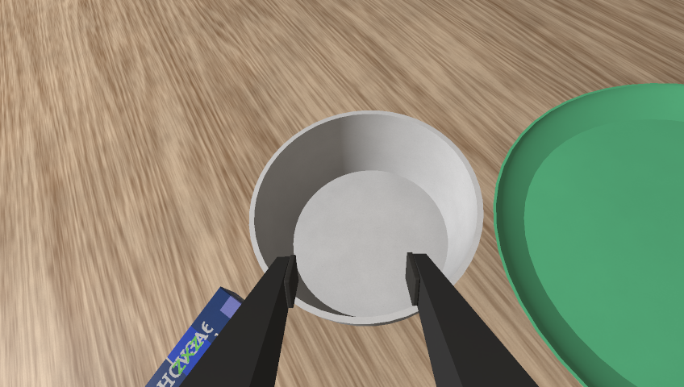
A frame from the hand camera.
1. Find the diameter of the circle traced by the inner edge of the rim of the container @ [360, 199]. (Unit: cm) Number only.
12.5
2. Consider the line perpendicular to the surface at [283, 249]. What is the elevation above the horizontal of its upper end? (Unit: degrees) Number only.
8
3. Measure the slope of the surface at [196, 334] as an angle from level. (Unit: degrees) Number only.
0
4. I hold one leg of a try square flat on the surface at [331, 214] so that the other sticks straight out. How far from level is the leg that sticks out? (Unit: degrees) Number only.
90
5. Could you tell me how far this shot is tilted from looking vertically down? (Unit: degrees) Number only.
29
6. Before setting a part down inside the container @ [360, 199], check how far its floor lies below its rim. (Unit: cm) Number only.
6.1
